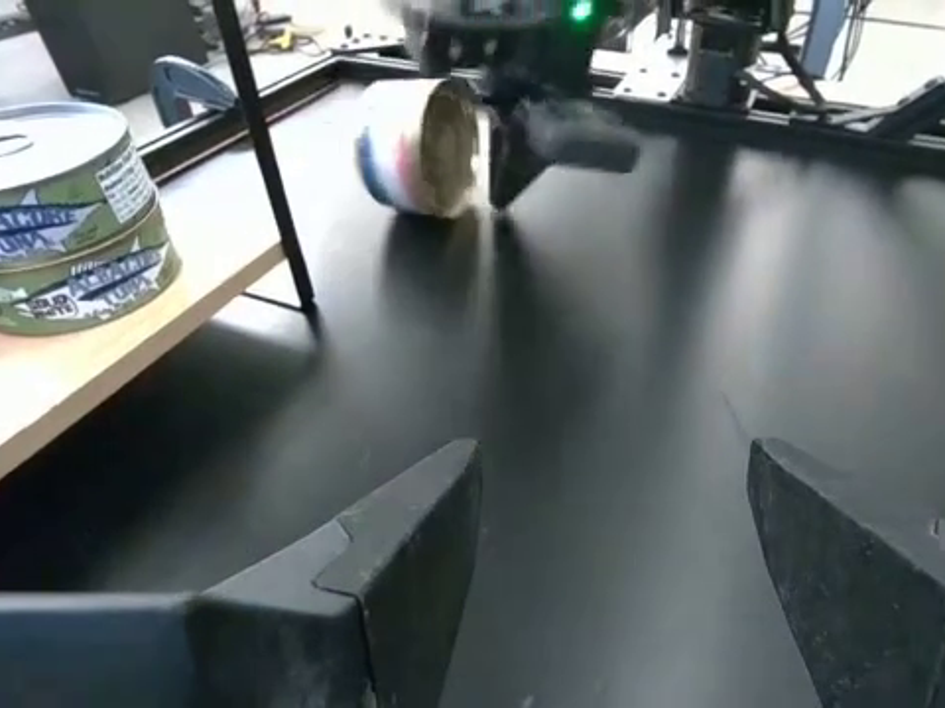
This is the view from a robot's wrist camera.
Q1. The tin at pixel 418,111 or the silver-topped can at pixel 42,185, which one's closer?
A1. The silver-topped can.

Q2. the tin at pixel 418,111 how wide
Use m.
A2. Approx. 0.075 m.

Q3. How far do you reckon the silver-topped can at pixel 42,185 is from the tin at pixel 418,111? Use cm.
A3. Approx. 19.4 cm.

